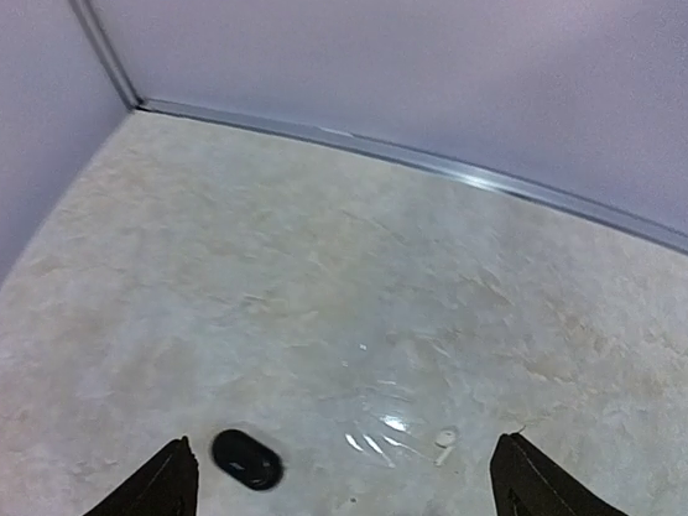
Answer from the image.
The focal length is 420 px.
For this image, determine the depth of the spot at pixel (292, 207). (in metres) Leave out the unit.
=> 0.471
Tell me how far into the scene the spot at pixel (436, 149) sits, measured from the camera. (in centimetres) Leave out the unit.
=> 49.2
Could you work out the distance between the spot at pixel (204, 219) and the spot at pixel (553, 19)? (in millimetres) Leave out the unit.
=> 421
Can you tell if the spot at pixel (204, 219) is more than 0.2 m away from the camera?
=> yes
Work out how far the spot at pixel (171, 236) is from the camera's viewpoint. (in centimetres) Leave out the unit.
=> 46.9
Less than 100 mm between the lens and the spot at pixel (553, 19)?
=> no
